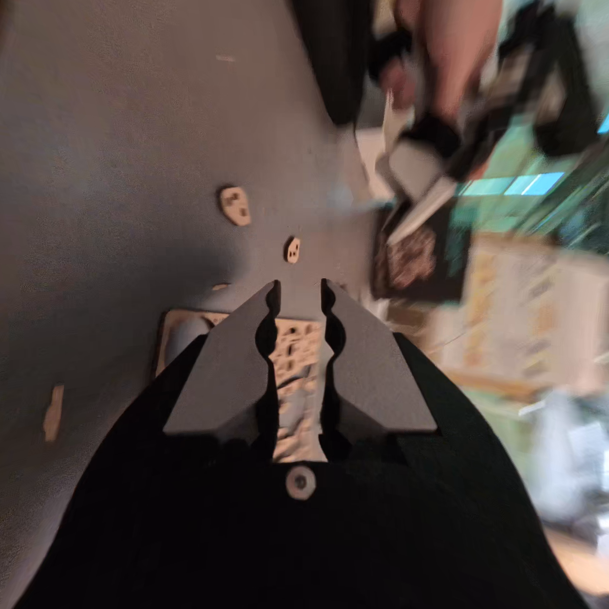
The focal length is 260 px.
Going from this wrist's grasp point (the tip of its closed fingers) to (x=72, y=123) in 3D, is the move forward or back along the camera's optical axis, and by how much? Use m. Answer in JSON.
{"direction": "back", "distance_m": 0.081}

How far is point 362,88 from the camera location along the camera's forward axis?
24.4cm

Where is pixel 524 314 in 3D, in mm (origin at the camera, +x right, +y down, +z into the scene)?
(459, 22, 533)

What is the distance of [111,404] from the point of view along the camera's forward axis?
0.304ft

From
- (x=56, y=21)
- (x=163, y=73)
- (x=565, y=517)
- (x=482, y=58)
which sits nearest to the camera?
(x=56, y=21)

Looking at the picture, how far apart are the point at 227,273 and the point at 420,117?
0.659ft

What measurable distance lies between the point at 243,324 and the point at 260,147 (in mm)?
111

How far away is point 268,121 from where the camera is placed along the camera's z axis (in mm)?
152

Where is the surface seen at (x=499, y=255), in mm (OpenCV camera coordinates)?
(416, -104, 547)

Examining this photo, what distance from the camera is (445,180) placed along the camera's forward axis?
0.657 ft

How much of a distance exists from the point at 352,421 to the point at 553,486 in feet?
15.515

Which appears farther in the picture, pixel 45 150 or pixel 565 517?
pixel 565 517

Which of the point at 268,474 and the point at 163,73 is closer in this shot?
the point at 268,474

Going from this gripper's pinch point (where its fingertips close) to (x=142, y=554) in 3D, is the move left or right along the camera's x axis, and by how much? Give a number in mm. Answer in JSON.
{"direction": "left", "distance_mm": 25}

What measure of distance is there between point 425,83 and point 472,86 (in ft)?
0.132

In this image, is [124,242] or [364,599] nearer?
[364,599]

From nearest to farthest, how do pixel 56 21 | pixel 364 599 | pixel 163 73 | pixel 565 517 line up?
pixel 364 599 < pixel 56 21 < pixel 163 73 < pixel 565 517

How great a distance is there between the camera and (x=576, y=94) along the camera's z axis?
191 mm

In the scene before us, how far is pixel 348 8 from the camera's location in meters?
0.189

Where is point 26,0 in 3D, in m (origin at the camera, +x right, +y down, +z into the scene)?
(-0.066, -0.072, 0.061)

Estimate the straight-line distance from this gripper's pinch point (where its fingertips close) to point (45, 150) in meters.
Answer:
0.112

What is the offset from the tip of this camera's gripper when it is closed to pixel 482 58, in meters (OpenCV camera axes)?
(0.130, -0.163, 0.030)

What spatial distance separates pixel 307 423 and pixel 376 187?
0.365 metres

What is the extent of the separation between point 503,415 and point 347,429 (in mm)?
5011

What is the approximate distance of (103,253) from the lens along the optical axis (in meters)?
0.084

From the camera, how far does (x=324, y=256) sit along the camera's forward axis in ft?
0.877

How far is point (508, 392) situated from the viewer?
52.6cm
